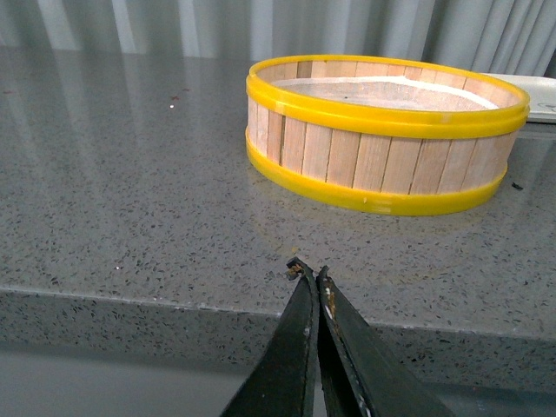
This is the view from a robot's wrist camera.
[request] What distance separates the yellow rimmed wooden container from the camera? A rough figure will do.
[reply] 8 inches.
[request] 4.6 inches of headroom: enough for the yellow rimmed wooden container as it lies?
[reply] yes
